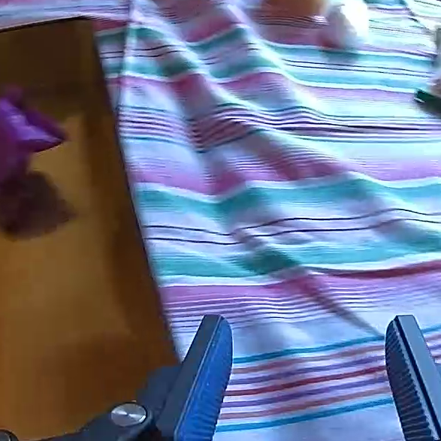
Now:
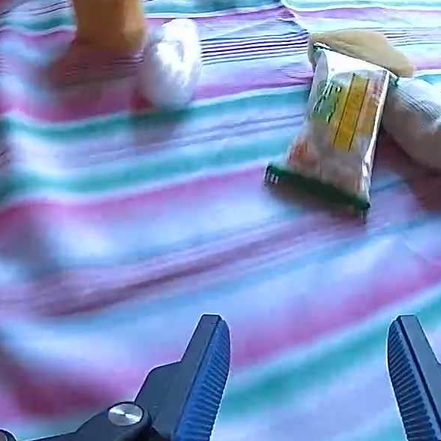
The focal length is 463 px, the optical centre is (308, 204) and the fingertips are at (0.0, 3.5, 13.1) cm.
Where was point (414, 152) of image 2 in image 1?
out of view
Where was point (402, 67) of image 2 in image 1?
out of view
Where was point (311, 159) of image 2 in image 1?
out of view
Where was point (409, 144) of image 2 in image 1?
out of view
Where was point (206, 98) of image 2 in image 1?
[368, 50]
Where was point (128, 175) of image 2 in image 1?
[327, 77]
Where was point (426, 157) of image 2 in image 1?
out of view
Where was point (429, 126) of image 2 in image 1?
out of view
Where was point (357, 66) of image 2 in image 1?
out of view
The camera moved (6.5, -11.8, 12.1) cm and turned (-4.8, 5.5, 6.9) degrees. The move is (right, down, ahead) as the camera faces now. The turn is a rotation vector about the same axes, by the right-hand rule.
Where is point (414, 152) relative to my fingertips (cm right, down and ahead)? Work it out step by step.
Same point in image 1: out of view, so can't triangulate
Depth by eye ~ 28.8 cm
Right of the camera ~ 6.8 cm
Down from the camera ~ -3.3 cm
From the fingertips = (right, down, depth) - fingertips = (6.8, -3.3, 28.8) - (0.0, 3.5, 13.1) = (6.8, -6.8, 15.7) cm
Would closing now pinch that exact spot? no
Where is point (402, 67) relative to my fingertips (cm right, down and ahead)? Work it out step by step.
Same point in image 1: out of view, so can't triangulate
Depth by eye ~ 31.8 cm
Right of the camera ~ 6.8 cm
Down from the camera ~ -9.8 cm
From the fingertips = (right, down, depth) - fingertips = (6.8, -9.8, 31.8) - (0.0, 3.5, 13.1) = (6.8, -13.3, 18.7) cm
Would closing now pinch that exact spot? no
